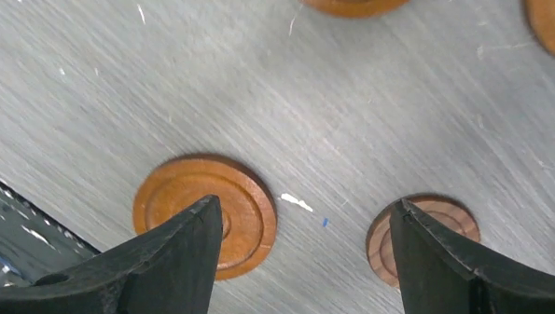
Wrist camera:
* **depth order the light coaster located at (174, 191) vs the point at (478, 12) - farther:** the light coaster located at (174, 191)
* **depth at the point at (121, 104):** 29.1 centimeters
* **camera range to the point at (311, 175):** 30.1 centimeters
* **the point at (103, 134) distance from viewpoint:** 30.1 centimeters
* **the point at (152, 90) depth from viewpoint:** 28.5 centimeters
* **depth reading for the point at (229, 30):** 26.3 centimeters
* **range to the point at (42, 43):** 27.8 centimeters
